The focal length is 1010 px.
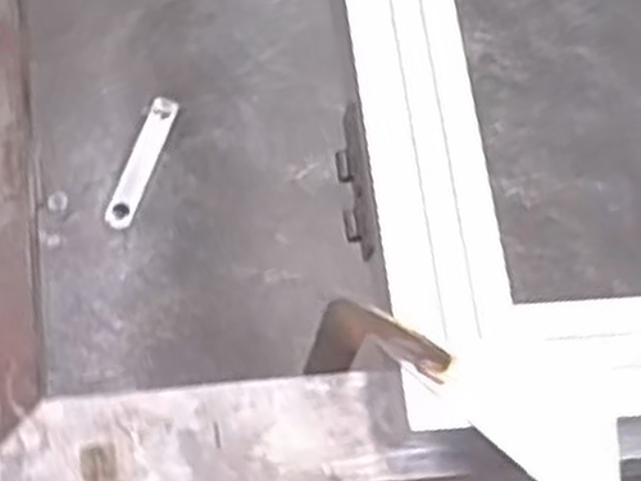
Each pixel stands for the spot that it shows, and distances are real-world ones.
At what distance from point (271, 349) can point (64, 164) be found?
463mm

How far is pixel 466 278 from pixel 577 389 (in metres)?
0.128

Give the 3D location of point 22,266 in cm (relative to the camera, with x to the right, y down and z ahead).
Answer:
(-30.5, 2.6, 99.5)

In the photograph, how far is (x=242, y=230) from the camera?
5.289 feet

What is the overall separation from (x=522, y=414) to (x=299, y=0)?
1148 millimetres

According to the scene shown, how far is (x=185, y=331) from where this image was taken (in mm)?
1536

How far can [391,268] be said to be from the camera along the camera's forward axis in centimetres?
88.8

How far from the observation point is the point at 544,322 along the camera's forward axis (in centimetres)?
88.4

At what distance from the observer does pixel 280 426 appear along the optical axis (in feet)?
2.907

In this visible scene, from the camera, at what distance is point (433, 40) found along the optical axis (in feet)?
3.230

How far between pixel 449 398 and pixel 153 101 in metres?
1.022

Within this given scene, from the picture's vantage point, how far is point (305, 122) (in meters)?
1.699

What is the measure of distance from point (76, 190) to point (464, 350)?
0.933 metres

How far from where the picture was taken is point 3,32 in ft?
3.692

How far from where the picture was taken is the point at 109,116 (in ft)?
5.577

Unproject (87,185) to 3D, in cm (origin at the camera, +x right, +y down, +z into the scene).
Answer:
(-38.2, -9.0, 161.8)

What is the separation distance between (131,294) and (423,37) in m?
0.723

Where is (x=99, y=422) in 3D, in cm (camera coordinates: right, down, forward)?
(-19.5, 16.1, 86.0)
